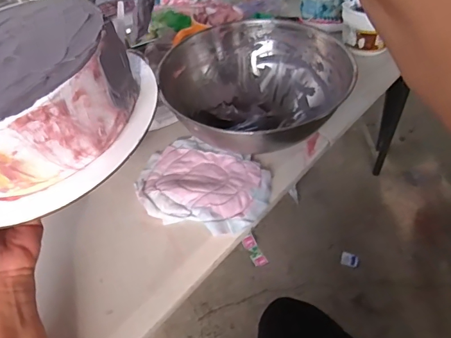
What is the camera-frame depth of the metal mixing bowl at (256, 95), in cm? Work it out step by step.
Edge pixels: (156, 80), (356, 80)
Physical span across the line of sight ~ 27.4 cm
Span in the image = 356 - 156 = 200 px
Focal length ~ 400 px
Distance from the camera = focal length * physical span / span in the image = 400 * 27.4 / 200 = 54.8 cm
